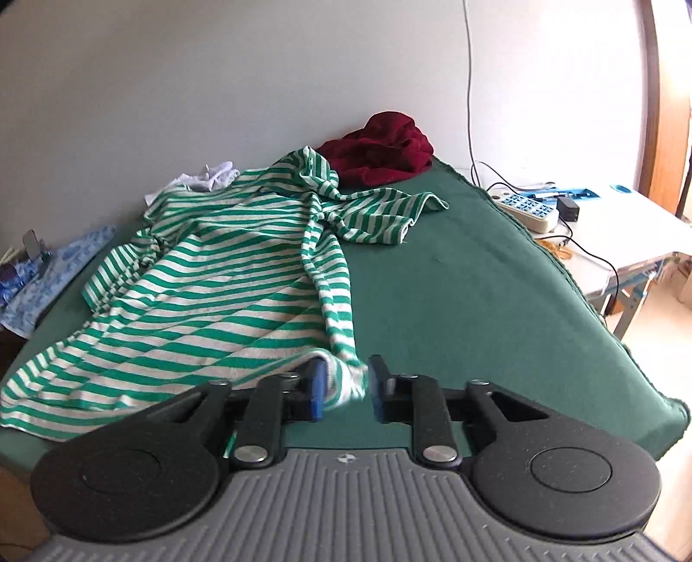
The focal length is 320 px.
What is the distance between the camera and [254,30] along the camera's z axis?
57.8 centimetres

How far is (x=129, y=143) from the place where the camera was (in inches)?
27.66

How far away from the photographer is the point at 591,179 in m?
0.798

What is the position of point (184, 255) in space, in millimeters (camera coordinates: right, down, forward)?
(-212, -34, 394)

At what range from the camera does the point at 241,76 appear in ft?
2.124

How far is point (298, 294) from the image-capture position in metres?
0.309

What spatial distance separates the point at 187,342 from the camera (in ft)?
0.879

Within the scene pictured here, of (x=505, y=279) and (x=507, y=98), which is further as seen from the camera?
(x=507, y=98)

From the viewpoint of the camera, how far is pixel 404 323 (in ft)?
0.923

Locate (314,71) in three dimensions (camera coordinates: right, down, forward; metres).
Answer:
(-0.071, -0.502, 0.656)

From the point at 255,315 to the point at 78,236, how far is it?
1.014 meters

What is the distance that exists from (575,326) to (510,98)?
739 millimetres

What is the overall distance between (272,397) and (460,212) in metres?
0.420

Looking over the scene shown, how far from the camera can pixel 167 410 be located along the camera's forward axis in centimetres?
7.1

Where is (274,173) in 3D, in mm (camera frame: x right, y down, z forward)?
(-117, -181, 514)

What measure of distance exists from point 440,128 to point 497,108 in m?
0.179

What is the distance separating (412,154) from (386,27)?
0.368 meters

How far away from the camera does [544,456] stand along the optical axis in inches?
1.96

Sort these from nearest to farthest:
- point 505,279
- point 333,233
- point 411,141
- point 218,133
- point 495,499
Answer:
point 495,499 < point 505,279 < point 333,233 < point 411,141 < point 218,133

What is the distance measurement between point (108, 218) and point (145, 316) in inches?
29.99

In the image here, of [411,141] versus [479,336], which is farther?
[411,141]

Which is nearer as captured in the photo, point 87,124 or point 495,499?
point 495,499

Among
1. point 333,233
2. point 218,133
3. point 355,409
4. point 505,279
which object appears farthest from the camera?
point 218,133
